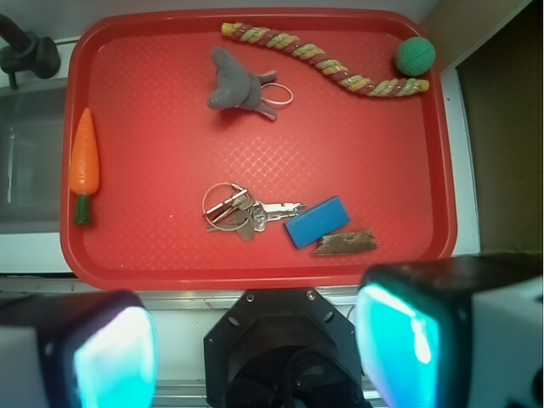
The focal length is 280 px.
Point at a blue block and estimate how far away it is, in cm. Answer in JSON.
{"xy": [316, 220], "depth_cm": 28.7}
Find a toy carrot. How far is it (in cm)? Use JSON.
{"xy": [84, 161], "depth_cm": 28.6}
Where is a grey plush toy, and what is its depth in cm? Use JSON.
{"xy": [235, 84], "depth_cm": 26.3}
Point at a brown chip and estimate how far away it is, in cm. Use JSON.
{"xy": [344, 243], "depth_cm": 28.6}
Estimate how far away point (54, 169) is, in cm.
30.9
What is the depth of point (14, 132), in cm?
31.2
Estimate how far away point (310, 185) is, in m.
0.30
